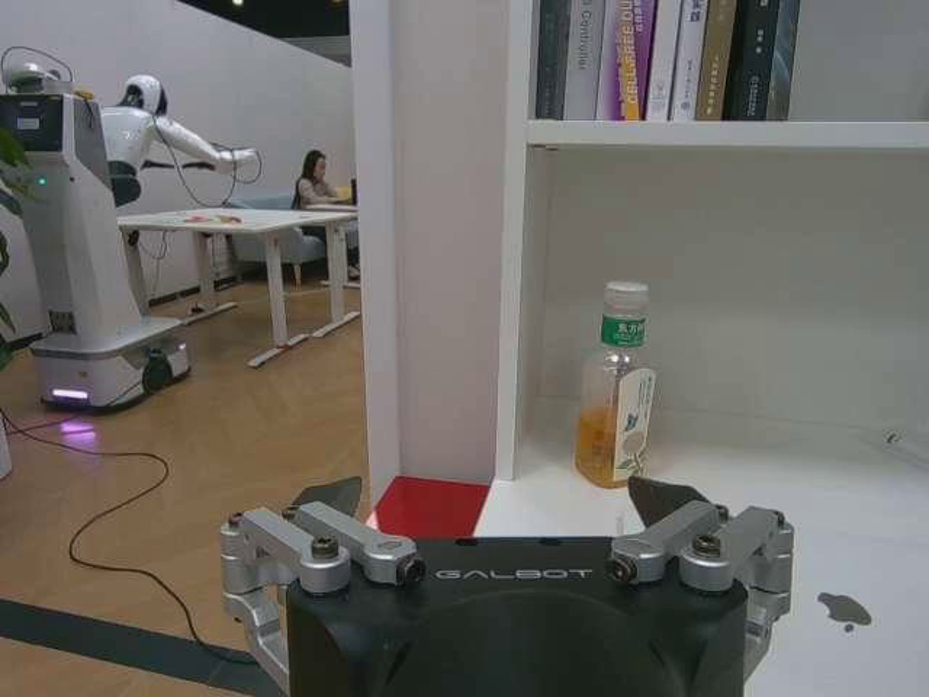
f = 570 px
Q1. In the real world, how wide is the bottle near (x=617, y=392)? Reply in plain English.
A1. The physical width of the bottle near (x=617, y=392) comes out to 0.066 metres.

